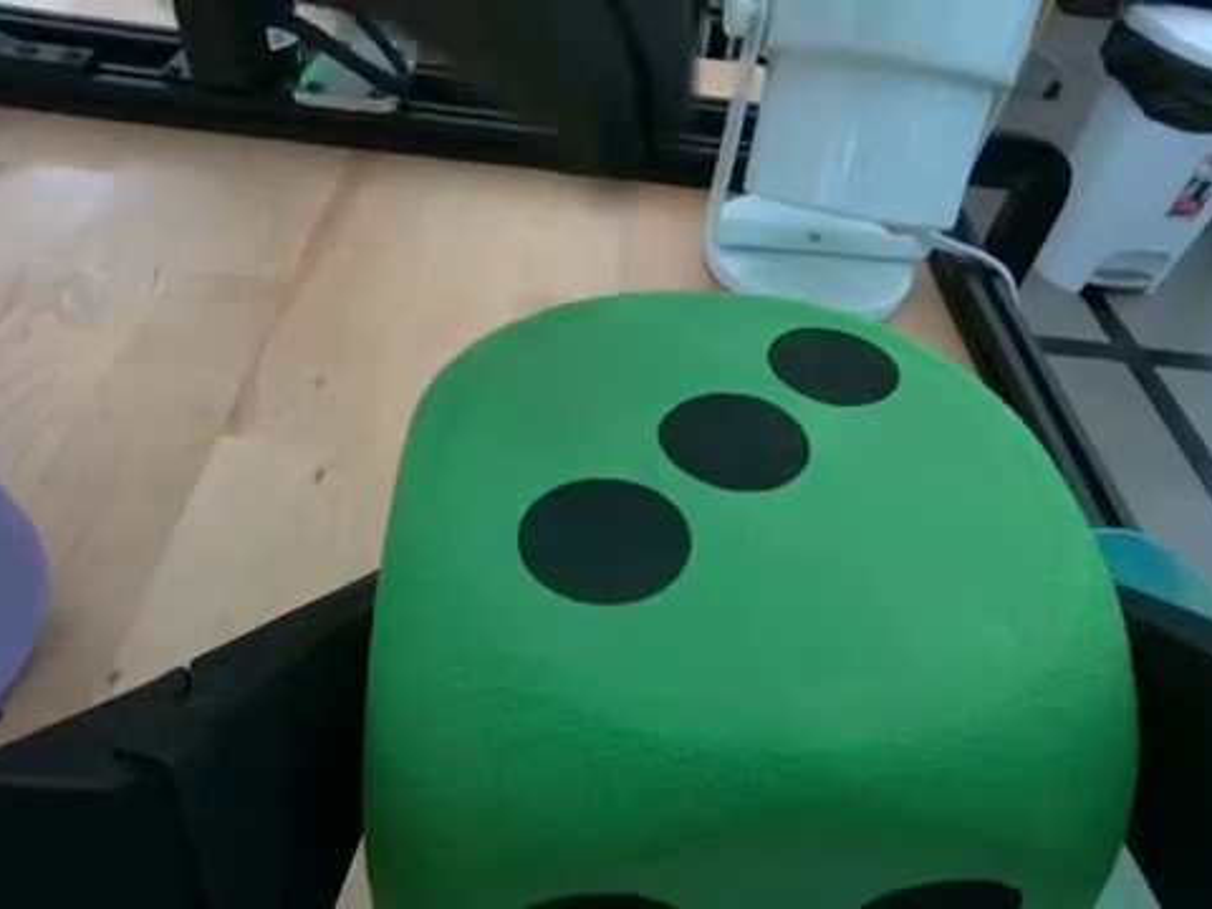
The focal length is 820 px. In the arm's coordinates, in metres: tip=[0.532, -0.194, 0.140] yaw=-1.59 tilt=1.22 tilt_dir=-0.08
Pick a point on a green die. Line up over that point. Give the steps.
Green die: at (753, 670)
Spot straight below the gripper: (720, 599)
Offset right in the picture ≈ -0.004 m
Offset up in the picture ≈ -0.029 m
Picture right, in the arm's axes = (cos(yaw), sin(yaw)) = (cos(-1.59), sin(-1.59)) = (-0.019, -1.000)
Picture up, in the arm's axes = (-sin(yaw), cos(yaw)) = (1.000, -0.019)
Move = offset right * picture right + offset up * picture up = -0.004 * (-0.019, -1.000) + (-0.029) * (1.000, -0.019) = (-0.029, 0.005) m
Goal = tip + move = (0.532, -0.194) + (-0.029, 0.005) = (0.503, -0.189) m
Length of the move = sqrt((-0.029)^2 + 0.005^2) = 0.029 m
Lined up already (within 0.02 m)? 0.029 >= 0.02, so no
